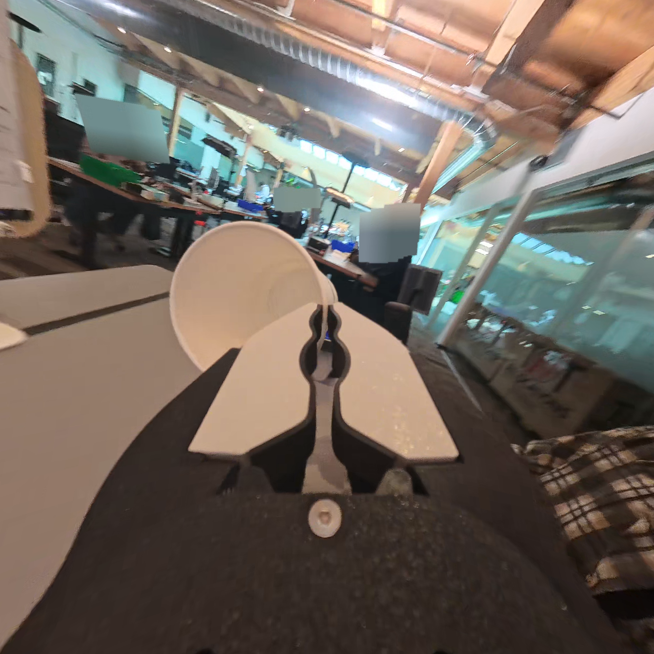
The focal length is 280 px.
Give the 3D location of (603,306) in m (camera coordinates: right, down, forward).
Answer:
(1.992, -0.152, 1.993)

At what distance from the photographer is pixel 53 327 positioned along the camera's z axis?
0.458 metres

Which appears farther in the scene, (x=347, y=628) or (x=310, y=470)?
(x=310, y=470)

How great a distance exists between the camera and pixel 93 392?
378mm

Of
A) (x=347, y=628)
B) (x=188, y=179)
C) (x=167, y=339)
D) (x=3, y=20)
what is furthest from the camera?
(x=188, y=179)

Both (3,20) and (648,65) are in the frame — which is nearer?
(3,20)

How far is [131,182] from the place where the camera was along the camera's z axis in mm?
2058

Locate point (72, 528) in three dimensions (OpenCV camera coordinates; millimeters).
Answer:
(-223, 176, 245)

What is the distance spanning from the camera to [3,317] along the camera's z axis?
0.435m

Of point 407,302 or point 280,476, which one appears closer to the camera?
point 280,476

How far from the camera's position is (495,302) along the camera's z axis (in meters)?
3.473

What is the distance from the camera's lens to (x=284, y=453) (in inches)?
2.68

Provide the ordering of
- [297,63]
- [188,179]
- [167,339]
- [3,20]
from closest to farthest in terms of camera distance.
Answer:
[3,20] → [167,339] → [297,63] → [188,179]

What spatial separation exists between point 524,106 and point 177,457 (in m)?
4.824

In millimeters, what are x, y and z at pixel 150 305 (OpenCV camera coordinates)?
(-406, -51, 642)

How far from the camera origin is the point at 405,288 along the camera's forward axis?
1941 millimetres

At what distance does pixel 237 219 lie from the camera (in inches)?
140.97

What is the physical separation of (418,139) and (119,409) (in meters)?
4.669

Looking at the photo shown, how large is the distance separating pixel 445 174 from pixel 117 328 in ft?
17.880

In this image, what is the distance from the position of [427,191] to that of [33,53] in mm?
7003

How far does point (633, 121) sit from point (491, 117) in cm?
124.5

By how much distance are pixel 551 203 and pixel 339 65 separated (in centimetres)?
303.4

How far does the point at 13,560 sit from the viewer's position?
0.215 meters
